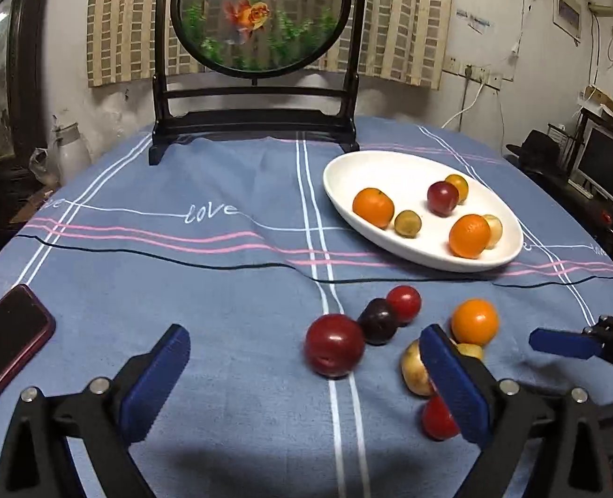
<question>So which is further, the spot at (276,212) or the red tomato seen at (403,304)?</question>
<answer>The spot at (276,212).</answer>
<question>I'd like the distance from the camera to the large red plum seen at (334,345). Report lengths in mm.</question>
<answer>159 mm.</answer>
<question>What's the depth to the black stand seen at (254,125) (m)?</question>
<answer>0.478 m.</answer>
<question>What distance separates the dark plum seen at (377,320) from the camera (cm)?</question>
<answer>18.5 cm.</answer>
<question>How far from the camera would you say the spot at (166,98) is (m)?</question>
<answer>0.416 m.</answer>
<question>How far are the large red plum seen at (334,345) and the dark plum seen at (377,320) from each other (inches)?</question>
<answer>1.6 in.</answer>
